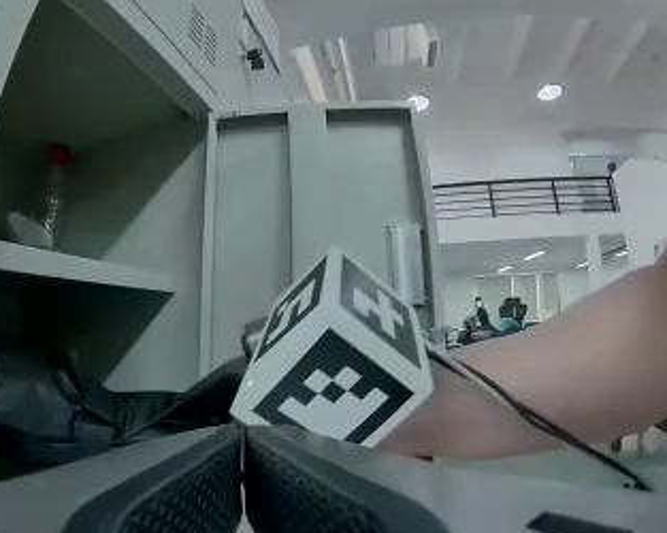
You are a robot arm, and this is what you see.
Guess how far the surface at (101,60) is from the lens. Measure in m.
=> About 0.228 m.
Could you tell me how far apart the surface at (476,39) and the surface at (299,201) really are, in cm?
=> Roughly 525.8 cm.
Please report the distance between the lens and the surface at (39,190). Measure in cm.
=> About 36.6 cm from the camera.
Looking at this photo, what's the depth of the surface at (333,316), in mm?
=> About 124 mm.
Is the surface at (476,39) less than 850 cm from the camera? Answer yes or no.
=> Yes
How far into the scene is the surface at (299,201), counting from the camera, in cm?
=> It's roughly 34.8 cm from the lens.
